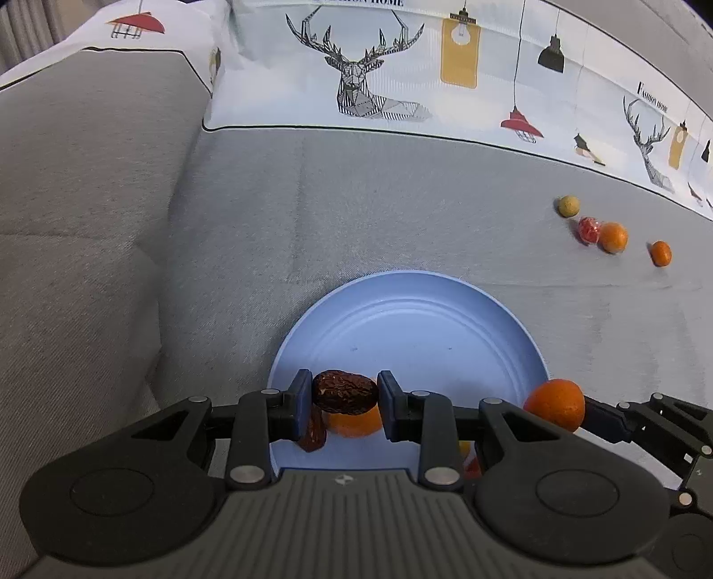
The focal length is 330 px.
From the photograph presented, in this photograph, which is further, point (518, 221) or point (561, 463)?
point (518, 221)

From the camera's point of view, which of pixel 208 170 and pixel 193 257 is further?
pixel 208 170

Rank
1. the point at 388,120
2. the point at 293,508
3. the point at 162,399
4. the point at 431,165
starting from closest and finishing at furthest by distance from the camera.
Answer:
the point at 293,508, the point at 162,399, the point at 431,165, the point at 388,120

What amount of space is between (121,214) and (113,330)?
65 millimetres

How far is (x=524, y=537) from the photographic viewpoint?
0.127ft

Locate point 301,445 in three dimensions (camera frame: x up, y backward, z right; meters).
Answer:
(-0.087, -0.182, -0.027)

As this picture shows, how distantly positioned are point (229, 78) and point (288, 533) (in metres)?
0.472

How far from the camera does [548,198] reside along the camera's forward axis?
334mm

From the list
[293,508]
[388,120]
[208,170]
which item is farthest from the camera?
[388,120]

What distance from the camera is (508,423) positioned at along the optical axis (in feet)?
0.277

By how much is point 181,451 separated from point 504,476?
0.071 metres

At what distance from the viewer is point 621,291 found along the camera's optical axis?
0.282 meters

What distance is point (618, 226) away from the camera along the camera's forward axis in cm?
29.0

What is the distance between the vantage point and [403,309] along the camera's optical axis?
23.6cm

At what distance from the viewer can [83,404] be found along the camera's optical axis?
11.2cm

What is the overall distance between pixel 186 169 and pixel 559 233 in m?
0.403

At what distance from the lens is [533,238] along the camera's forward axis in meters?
0.301

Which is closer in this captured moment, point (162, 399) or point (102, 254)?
point (102, 254)

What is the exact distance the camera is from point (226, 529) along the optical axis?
0.043 meters

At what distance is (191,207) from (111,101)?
13.0 centimetres

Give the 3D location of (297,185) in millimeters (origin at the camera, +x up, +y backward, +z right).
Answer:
(107, -299, -48)

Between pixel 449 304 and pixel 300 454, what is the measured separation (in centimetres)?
14.7

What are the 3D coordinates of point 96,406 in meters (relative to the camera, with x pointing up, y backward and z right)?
(-0.052, -0.119, -0.120)
